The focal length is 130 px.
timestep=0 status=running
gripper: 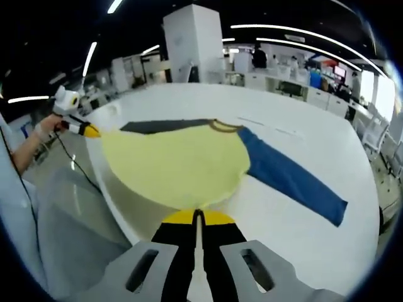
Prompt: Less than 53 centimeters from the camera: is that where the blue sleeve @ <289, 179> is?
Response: yes

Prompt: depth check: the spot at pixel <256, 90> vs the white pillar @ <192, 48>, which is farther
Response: the white pillar @ <192, 48>

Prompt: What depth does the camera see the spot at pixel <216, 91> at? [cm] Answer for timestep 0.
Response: ~96.2 centimeters

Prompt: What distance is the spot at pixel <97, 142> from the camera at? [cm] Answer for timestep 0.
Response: ~54.5 centimeters

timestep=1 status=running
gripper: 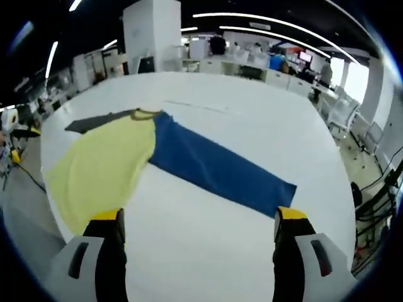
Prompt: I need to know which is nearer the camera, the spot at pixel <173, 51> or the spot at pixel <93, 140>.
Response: the spot at pixel <93, 140>

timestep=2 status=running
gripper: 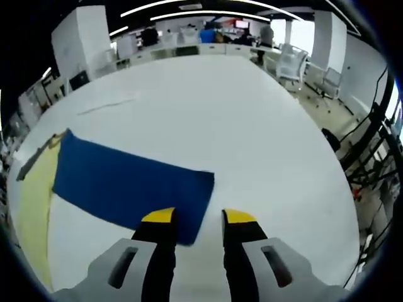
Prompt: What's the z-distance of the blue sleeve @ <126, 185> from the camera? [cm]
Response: ~14.5 centimeters

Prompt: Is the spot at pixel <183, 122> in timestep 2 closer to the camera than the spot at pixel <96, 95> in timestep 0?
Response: yes

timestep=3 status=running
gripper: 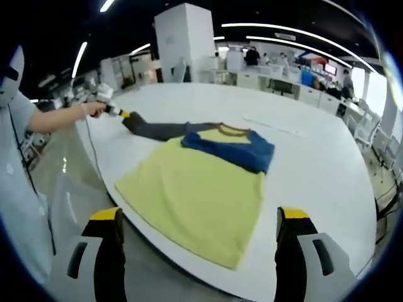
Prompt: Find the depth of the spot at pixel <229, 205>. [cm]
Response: ~27.2 centimeters

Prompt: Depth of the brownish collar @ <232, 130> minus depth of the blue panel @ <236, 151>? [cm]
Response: ~12.2 centimeters

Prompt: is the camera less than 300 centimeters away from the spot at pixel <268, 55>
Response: no

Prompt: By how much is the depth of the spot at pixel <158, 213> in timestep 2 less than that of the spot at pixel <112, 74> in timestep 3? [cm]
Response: 431.0 centimeters

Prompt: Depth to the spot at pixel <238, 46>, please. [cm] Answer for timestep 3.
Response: ~378.6 centimeters

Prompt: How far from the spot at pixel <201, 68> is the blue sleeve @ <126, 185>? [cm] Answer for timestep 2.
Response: ~48.0 centimeters

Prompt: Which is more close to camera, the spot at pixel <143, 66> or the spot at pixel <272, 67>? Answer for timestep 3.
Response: the spot at pixel <272, 67>

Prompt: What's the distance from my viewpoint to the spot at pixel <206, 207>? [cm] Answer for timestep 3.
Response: ~27.3 centimeters

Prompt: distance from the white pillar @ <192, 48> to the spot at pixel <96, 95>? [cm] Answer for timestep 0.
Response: ~432.5 centimeters

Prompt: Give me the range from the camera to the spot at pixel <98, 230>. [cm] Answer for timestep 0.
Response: ~20.8 centimeters

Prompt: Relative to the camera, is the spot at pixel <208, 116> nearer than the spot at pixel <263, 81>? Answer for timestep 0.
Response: yes

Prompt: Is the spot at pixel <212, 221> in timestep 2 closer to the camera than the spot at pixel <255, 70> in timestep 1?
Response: yes

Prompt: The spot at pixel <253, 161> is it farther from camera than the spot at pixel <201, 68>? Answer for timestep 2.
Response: no

